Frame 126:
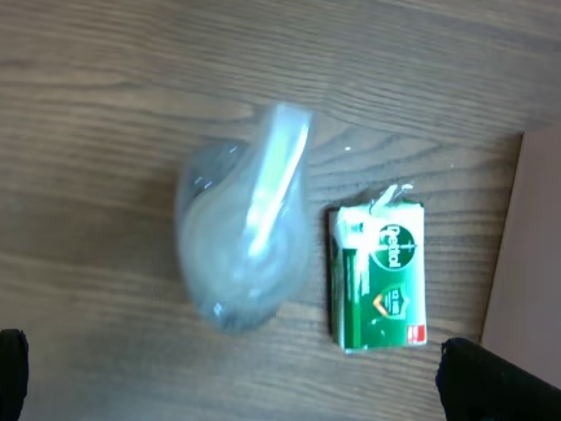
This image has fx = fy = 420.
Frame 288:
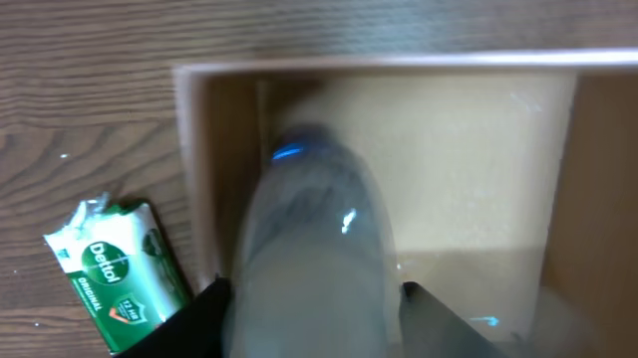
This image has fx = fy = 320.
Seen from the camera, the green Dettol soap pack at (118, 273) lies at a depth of 18.7 cm.
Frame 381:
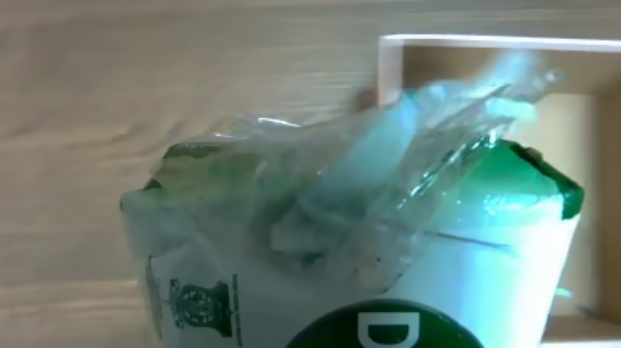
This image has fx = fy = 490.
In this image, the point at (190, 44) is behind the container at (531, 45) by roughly 10.9 cm.
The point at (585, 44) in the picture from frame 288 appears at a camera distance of 17.7 cm.
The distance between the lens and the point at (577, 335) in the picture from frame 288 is 18.5 cm.
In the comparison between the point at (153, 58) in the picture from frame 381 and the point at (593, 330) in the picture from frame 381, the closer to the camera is the point at (593, 330) in the picture from frame 381.
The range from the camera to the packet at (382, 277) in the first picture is 26.2 cm.
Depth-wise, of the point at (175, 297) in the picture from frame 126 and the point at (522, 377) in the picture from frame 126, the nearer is the point at (522, 377) in the picture from frame 126.
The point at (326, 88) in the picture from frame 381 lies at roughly 39.5 cm from the camera.
